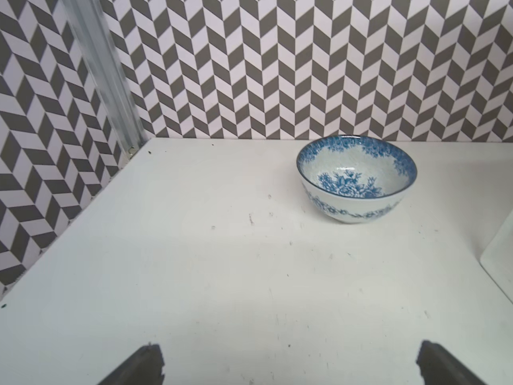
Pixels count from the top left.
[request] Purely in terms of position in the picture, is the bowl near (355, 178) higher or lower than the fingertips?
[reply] higher
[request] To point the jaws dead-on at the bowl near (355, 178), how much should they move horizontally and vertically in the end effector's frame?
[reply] 101 millimetres to the right / 42 millimetres down
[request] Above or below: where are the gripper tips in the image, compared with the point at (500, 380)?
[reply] above
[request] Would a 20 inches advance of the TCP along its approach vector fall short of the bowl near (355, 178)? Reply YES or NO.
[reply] NO
